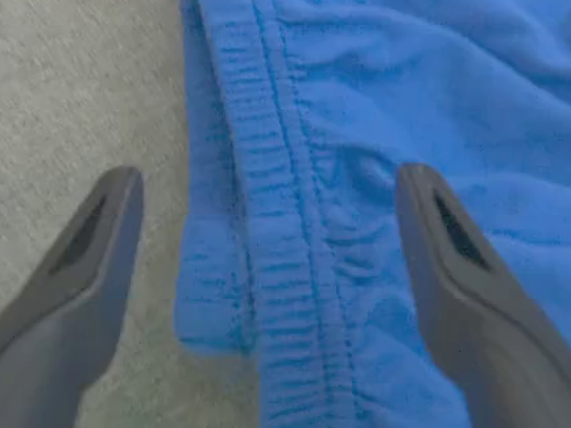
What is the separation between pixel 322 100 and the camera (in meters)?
0.165

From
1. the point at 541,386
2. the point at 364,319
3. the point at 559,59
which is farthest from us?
the point at 559,59

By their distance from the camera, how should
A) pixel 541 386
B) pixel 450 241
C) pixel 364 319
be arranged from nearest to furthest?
pixel 541 386, pixel 450 241, pixel 364 319

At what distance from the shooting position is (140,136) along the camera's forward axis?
17.9 cm

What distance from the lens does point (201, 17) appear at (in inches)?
6.95

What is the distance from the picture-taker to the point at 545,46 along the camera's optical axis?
0.180 m

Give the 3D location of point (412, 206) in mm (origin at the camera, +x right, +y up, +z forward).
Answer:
(22, 2, 114)

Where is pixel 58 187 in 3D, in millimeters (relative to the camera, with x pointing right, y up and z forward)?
(-61, 7, 172)

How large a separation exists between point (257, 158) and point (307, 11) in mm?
44

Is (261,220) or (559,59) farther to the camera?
(559,59)

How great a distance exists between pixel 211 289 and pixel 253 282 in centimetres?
1.5

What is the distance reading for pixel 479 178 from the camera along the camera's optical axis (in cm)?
17.3

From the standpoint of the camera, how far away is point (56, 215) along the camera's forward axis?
0.171m

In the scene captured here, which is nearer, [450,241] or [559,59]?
[450,241]

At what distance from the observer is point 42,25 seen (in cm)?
18.0

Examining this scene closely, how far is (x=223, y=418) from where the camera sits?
6.71 inches

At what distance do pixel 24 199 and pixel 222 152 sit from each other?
54mm

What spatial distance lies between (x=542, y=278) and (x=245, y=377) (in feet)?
0.252

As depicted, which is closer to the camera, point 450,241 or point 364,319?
point 450,241

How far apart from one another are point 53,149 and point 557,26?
0.487 ft

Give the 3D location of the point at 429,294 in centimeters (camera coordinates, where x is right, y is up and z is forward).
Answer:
(2.2, -1.2, 10.3)

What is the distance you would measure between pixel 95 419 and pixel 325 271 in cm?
7.0

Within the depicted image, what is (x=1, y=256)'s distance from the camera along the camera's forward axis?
0.166m
